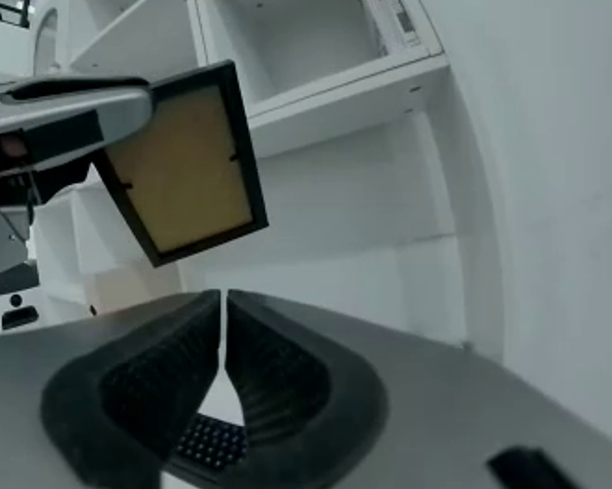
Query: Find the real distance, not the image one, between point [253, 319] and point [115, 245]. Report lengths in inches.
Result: 25.2
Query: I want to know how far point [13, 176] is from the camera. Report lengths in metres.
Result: 0.101
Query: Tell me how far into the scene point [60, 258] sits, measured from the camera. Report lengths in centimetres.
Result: 64.5
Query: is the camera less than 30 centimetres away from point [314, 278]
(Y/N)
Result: N
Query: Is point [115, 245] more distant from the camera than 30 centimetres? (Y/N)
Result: Y
